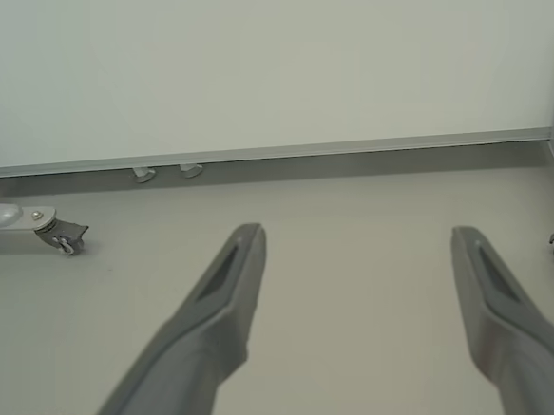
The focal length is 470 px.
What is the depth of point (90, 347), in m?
0.567
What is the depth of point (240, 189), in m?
0.752
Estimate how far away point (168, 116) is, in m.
0.673
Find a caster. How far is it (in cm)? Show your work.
Pixel: (60, 233)
Endpoints: (35, 230), (82, 242)
Size in the image = √((82 − 35)² + (242 − 230)²) = 49 px
Actual size ≈ 6.9 cm
Depth = focal length × actual size ÷ size in the image = 470 × 6.9 ÷ 49 = 66.2 cm
